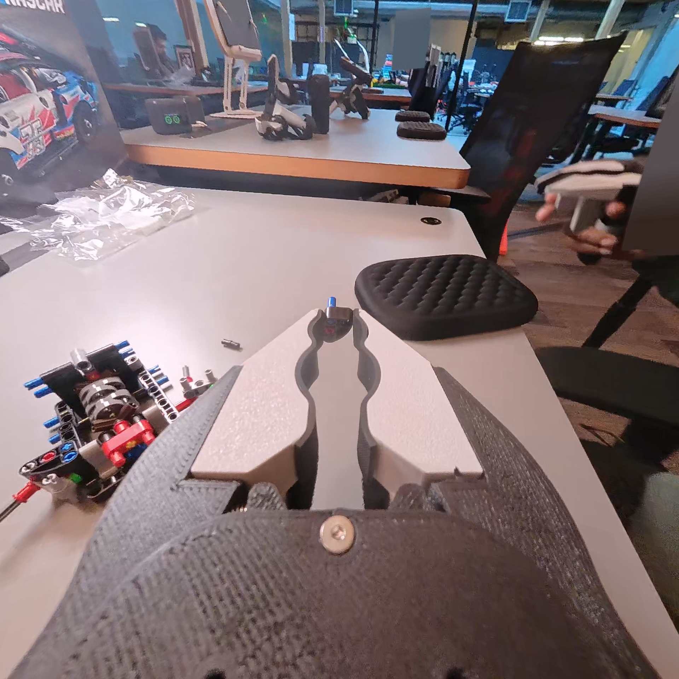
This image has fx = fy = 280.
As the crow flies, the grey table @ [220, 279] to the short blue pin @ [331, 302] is 0.220 metres.
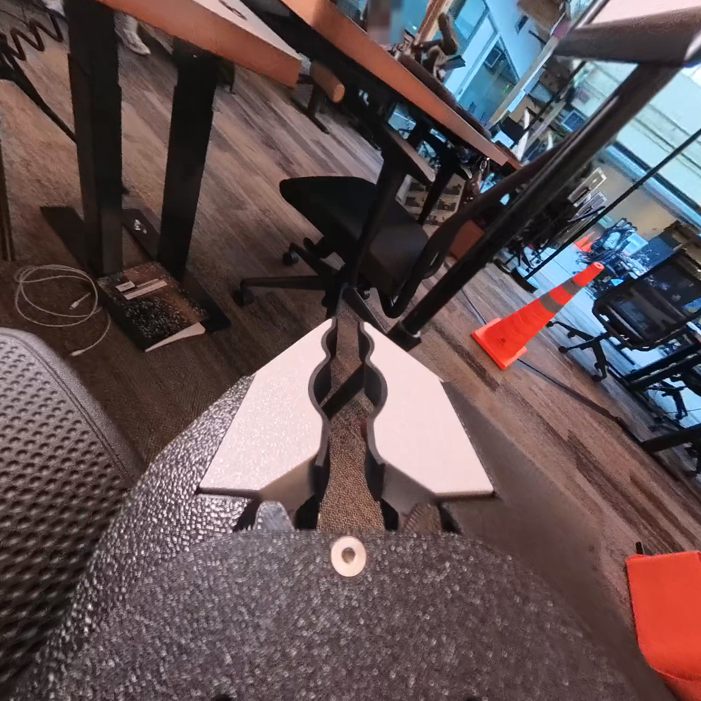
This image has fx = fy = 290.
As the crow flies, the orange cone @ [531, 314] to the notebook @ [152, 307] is 1.774 metres.
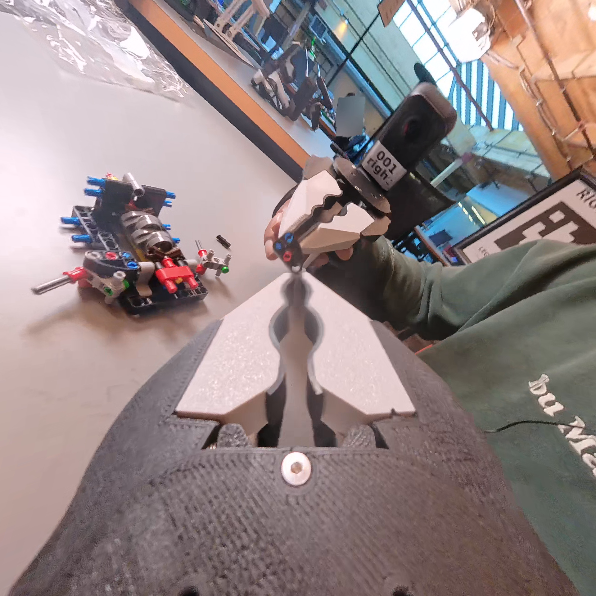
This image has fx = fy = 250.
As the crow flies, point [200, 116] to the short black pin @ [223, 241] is 0.338 metres.
